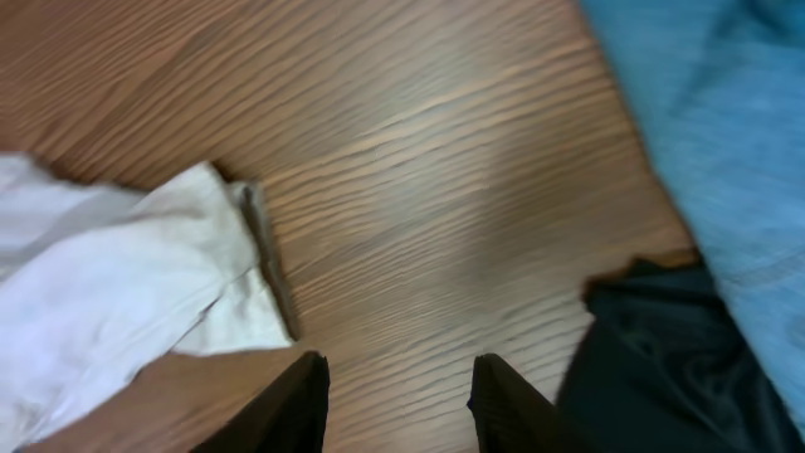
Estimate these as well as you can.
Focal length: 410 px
Input: Camera-to-cloth seen at (132, 285) range, in cm? No need to be exact.
Output: about 32 cm
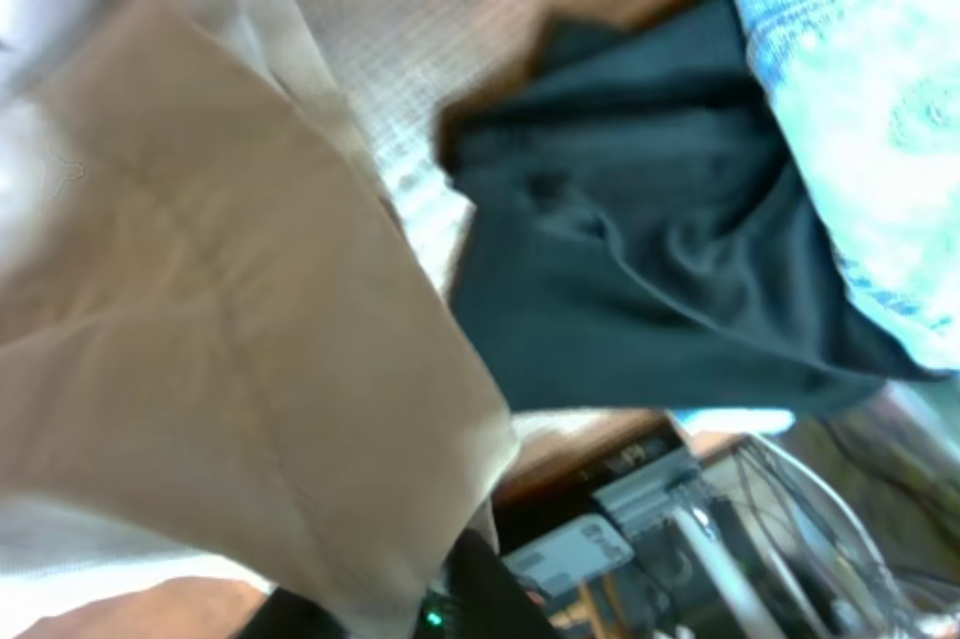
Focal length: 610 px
Input: Camera-to-cloth seen at (879, 72) range, in cm? No need to be exact.
Output: about 14 cm
